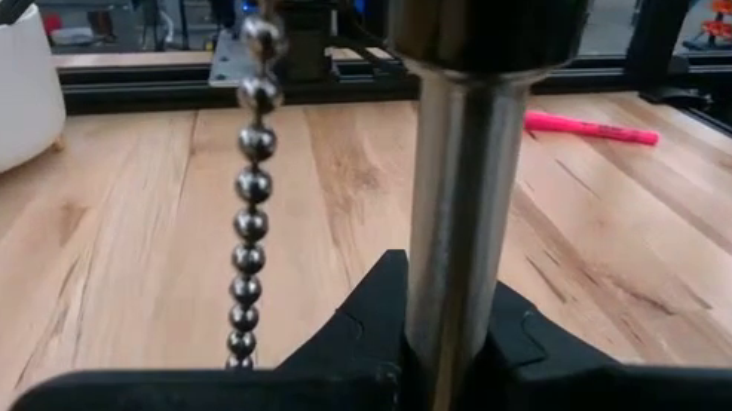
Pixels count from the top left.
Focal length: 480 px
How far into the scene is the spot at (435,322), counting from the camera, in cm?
6.3
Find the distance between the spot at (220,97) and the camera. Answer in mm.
454
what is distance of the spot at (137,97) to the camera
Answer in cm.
44.4
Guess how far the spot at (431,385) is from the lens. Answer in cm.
6.7
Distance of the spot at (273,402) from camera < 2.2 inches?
yep
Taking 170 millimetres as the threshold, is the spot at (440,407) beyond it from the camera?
nope
